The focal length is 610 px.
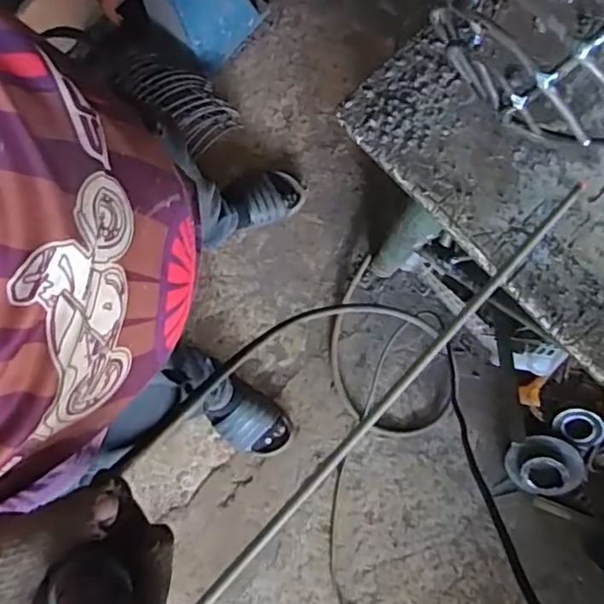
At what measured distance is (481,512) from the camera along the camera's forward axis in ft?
3.98

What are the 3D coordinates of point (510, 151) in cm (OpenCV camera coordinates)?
(12.4, -9.0, 34.9)

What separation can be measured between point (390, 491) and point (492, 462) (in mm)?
207

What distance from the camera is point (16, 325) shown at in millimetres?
247

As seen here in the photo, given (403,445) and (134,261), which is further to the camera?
(403,445)

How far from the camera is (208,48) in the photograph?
1214 mm

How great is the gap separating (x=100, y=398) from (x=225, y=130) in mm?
997

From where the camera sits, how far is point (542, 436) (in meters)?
1.14

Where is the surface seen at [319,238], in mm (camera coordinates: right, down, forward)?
(38, -135, 1252)

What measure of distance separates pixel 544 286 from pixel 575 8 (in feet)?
0.56

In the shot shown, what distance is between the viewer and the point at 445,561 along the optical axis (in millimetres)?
1212

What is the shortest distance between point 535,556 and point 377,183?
0.79 m

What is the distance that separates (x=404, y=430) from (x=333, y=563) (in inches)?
11.36

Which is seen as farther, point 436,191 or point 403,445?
point 403,445

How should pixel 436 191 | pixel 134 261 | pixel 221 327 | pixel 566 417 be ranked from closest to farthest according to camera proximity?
pixel 134 261, pixel 436 191, pixel 566 417, pixel 221 327

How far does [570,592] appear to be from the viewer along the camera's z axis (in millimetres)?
1186

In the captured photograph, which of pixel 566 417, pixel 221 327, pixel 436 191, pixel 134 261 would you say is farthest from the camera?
pixel 221 327

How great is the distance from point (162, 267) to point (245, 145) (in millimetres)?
964

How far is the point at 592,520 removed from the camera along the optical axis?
1173 mm

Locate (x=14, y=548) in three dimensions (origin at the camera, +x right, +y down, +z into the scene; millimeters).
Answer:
(-133, 113, 300)

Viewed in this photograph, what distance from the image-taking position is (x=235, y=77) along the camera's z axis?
1.28 meters

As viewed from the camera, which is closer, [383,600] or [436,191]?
[436,191]

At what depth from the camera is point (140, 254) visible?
0.30 meters
